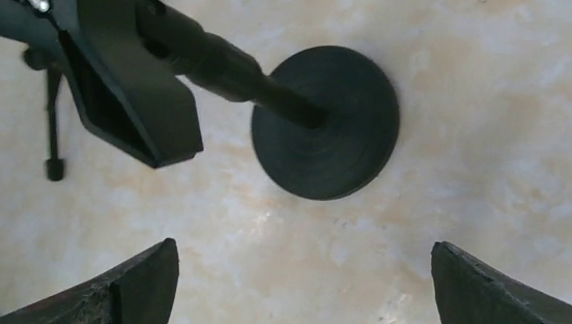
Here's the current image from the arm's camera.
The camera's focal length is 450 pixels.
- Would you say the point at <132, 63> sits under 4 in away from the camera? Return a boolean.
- false
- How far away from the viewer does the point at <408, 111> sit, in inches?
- about 11.8 in
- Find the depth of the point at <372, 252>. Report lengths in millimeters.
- about 299 mm
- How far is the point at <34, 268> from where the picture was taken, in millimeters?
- about 449 mm
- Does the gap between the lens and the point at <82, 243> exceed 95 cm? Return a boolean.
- false
